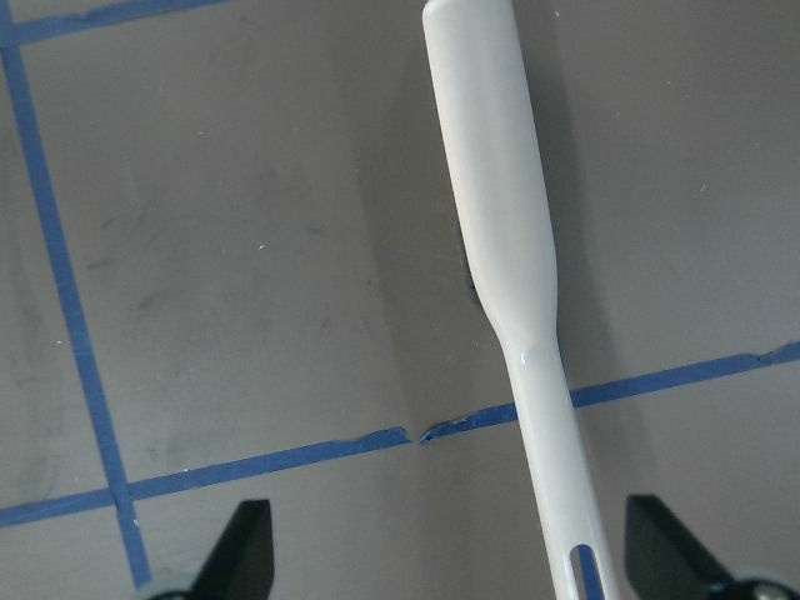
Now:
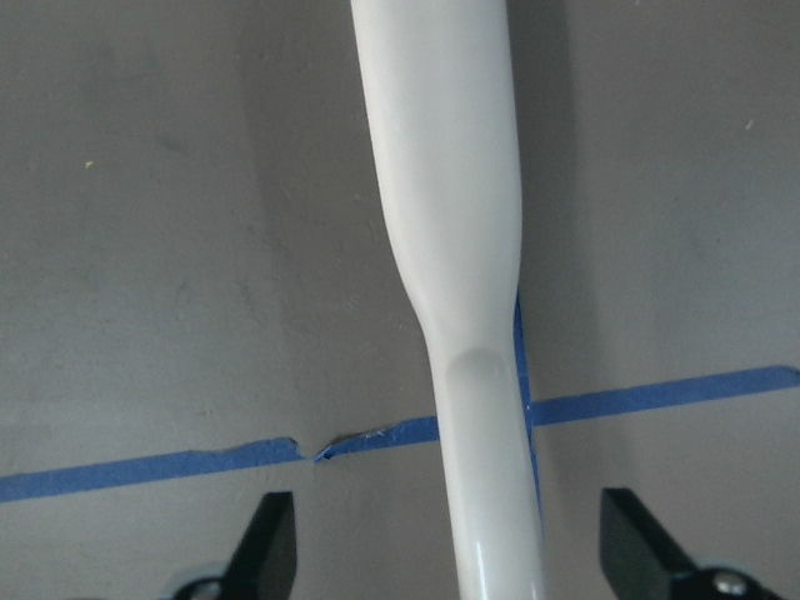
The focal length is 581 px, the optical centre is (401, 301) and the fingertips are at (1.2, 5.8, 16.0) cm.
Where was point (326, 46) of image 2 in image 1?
[415, 159]
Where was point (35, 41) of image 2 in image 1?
[225, 170]
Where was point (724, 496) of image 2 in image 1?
[717, 454]
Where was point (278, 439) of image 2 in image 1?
[392, 428]
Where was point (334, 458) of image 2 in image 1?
[432, 439]
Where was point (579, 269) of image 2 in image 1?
[594, 294]
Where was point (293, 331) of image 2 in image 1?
[400, 351]
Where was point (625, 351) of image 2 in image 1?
[632, 350]
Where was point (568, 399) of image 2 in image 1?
[595, 387]
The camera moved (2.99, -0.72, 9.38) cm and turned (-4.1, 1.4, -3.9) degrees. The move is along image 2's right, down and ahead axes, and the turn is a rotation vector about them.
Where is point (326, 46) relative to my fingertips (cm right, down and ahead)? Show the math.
In image 1: (415, 159)
Lens distortion: small
Corrected for the turn = (415, 159) rotated by (4.1, -1.4, 3.9) degrees = (412, 115)
Parallax in x = 412 − 326 = 86 px
Pixels from centre = 412 − 401 = 11 px
Depth = (focal length × move right − pixels from centre × move ahead) / parallax = (581 × 2.99 − 11 × 9.38) / 86 = (1737.19 − 103.18) / 86 = 1634.01 / 86 = 19.0 cm
Right of the camera = (x − centre x) × depth / focal length = (326 − 401) × 19.0 / 581 = -2.5 cm
Down from the camera = (y − centre y) × depth / focal length = (46 − 301) × 19.0 / 581 = -8.3 cm
From the fingertips = (right, down, depth) − fingertips = (-2.5, -8.3, 19.0) − (1.2, 5.8, 16.0) = (-3.7, -14.1, 3.0) cm
Would closing now pinch that exact spot? no
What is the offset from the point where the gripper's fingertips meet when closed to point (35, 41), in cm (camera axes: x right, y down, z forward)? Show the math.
In image 1: (225, 170)
Lens distortion: small
Corrected for the turn = (225, 170) rotated by (4.1, -1.4, 3.9) degrees = (217, 112)
Parallax in x = 217 − 35 = 182 px
Pixels from centre = 217 − 401 = -184 px
Depth = (focal length × move right − pixels from centre × move ahead) / parallax = (581 × 2.99 − (-184) × 9.38) / 182 = (1737.19 − (-1725.92)) / 182 = 3463.11 / 182 = 19.0 cm
Right of the camera = (x − centre x) × depth / focal length = (35 − 401) × 19.0 / 581 = -12.0 cm
Down from the camera = (y − centre y) × depth / focal length = (41 − 301) × 19.0 / 581 = -8.5 cm
From the fingertips = (right, down, depth) − fingertips = (-12.0, -8.5, 19.0) − (1.2, 5.8, 16.0) = (-13.2, -14.3, 3.0) cm
Would closing now pinch that exact spot? no
